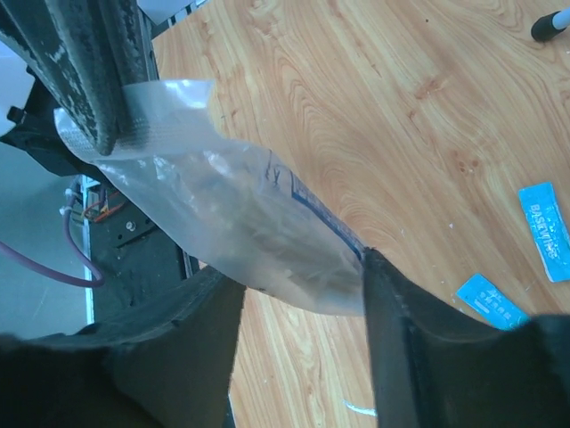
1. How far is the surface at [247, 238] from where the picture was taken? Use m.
0.101 m from the camera.
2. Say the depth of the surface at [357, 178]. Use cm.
35.7 cm.
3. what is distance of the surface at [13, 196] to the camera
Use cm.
58.9 cm from the camera.
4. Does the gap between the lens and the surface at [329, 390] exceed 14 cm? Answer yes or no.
yes
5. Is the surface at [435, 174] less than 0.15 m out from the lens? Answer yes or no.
no
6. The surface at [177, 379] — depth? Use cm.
About 7.9 cm.
